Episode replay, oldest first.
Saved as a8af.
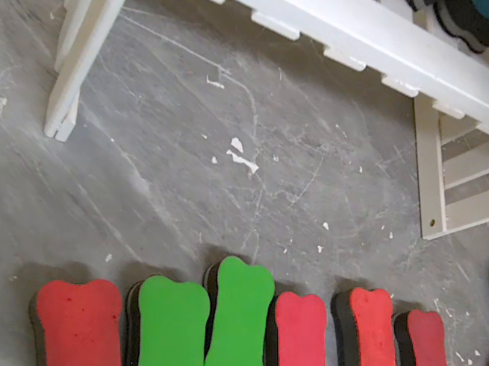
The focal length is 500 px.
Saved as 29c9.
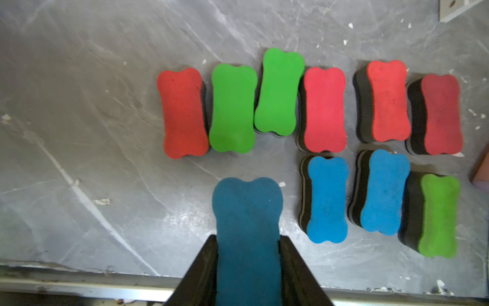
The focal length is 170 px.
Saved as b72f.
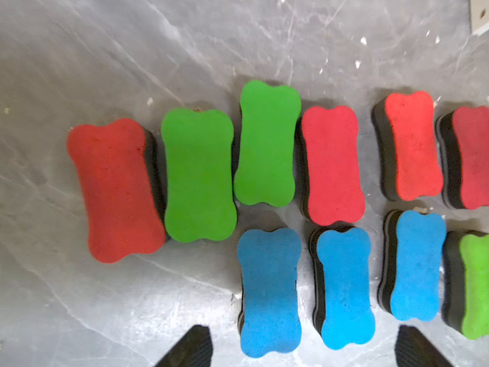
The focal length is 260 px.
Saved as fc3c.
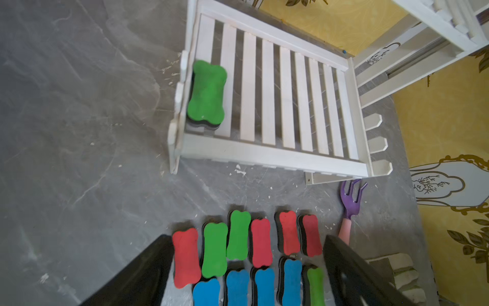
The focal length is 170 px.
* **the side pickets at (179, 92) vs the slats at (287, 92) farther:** The slats.
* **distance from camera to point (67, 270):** 218 mm.
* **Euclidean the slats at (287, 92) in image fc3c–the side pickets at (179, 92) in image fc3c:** 164 mm.
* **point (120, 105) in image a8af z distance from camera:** 297 mm.
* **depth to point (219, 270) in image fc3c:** 265 mm.
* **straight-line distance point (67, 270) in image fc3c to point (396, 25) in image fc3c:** 558 mm.
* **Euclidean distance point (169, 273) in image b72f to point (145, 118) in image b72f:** 93 mm.
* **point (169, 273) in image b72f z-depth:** 180 mm.
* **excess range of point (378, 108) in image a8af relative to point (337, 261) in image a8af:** 72 mm.
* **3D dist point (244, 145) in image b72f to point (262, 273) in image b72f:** 75 mm.
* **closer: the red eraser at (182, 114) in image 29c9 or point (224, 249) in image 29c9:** Point (224, 249) in image 29c9.
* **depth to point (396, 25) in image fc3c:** 255 mm.
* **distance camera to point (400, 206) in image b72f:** 183 mm.
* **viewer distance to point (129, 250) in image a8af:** 271 mm.
